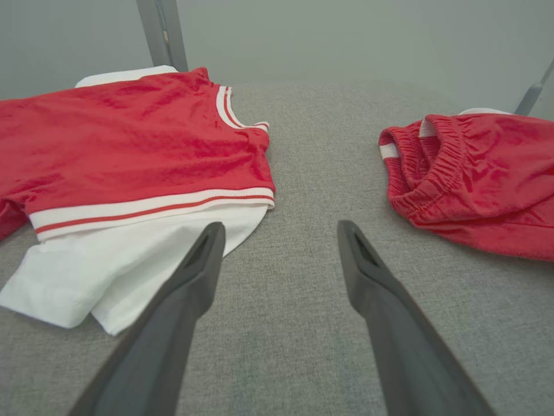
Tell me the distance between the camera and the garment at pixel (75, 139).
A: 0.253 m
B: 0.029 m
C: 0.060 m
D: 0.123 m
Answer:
A
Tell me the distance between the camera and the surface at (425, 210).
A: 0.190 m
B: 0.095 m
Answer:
A
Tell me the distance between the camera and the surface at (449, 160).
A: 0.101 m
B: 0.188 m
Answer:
B
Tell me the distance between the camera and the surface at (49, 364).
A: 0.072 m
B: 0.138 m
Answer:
B
